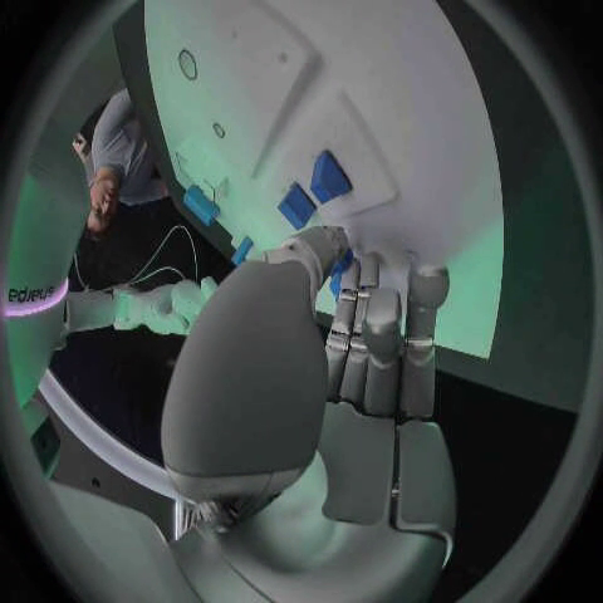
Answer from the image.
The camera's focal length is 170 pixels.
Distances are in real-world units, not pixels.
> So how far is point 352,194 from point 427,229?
4.9 cm
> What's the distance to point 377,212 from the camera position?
10.0 cm
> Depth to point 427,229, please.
8.3 cm
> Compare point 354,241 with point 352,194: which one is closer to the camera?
point 352,194
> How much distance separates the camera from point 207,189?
17.0 cm
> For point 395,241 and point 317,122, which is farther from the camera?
point 395,241
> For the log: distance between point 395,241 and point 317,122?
8.0 cm
